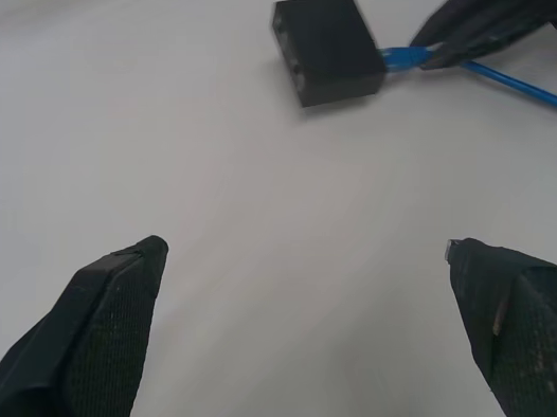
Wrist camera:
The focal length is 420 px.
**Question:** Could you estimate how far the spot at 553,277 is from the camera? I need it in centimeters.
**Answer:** About 7.1 centimeters.

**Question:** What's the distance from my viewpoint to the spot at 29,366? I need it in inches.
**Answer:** Approximately 2.2 inches.

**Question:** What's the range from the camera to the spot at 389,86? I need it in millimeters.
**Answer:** Around 247 millimeters.

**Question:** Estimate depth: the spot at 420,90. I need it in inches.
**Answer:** That's 9.6 inches.

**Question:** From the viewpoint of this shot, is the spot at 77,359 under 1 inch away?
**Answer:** Nope.

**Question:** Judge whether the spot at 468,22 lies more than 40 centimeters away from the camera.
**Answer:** Nope.

